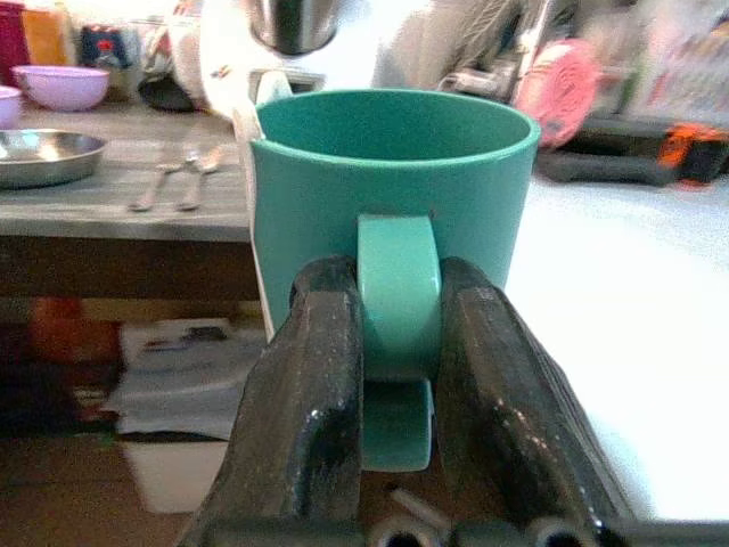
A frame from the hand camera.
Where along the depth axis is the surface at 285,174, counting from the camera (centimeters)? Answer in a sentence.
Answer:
Looking through the camera, the surface at 285,174 is about 9.6 cm away.
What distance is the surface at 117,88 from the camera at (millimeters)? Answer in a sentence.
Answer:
The depth of the surface at 117,88 is 928 mm.
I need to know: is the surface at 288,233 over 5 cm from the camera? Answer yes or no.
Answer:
Yes.
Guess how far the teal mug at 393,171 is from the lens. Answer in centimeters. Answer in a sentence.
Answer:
The range from the camera to the teal mug at 393,171 is 8.7 cm.
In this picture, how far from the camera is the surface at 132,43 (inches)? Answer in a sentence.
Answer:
From where the picture was taken, the surface at 132,43 is about 36.6 in away.
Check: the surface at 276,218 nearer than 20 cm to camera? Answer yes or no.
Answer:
Yes.
